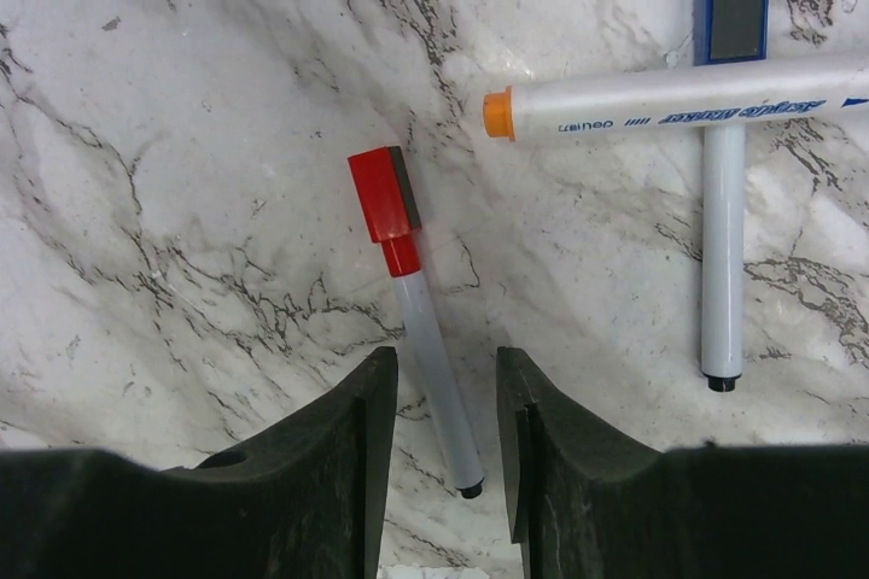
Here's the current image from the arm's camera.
Query: How far does the orange cap at (499, 99) sit to either side of the jaws? Give it in meters.
Result: right: 0.013 m
Query: How far do I need to slide sideways to line up with the red cap at (377, 165)? Give it in meters.
Result: left: 0.017 m
